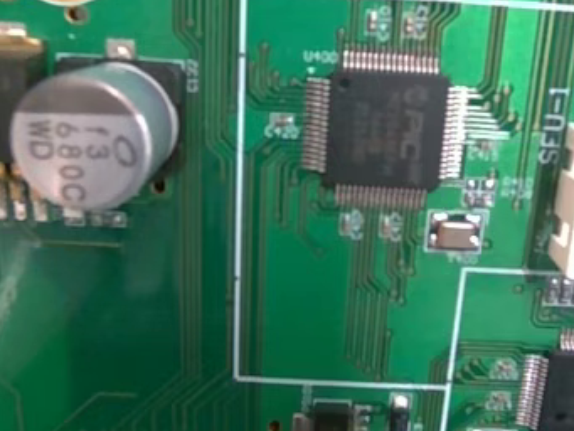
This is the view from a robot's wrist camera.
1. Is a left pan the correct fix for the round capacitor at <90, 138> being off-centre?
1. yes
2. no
1
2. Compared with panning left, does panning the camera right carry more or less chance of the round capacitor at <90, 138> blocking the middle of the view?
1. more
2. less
2
